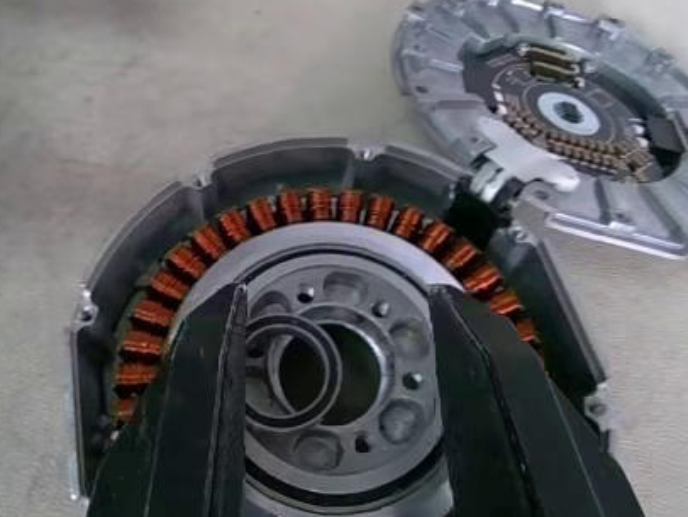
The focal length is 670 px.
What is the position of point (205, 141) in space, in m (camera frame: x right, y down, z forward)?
(-0.033, -0.028, 0.159)

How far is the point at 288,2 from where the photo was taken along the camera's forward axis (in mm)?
187

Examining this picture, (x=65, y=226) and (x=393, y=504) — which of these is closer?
(x=393, y=504)

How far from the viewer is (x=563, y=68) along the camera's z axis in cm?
17.1

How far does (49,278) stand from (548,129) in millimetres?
114

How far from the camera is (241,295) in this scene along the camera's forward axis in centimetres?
9.1

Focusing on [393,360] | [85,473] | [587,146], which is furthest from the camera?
[587,146]

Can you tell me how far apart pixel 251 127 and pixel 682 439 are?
0.368 feet

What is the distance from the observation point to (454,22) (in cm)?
16.6

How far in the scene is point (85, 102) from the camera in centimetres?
16.1

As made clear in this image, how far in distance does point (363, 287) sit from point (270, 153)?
0.03m

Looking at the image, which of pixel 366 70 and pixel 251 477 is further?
pixel 366 70

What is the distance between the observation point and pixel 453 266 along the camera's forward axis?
0.418 ft

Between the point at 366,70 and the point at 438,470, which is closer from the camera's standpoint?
the point at 438,470

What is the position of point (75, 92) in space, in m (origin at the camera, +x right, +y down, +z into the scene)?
(-0.069, -0.042, 0.162)

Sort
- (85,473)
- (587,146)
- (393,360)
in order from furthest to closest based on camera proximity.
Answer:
(587,146)
(393,360)
(85,473)

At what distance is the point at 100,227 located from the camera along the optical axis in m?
0.14

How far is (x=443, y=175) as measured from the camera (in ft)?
0.43

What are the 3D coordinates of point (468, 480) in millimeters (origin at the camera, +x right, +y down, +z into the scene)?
(14, 26, 82)

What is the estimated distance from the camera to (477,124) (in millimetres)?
137

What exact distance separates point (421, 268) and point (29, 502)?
0.266ft

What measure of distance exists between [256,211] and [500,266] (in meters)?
0.05

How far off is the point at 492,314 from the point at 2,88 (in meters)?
0.14
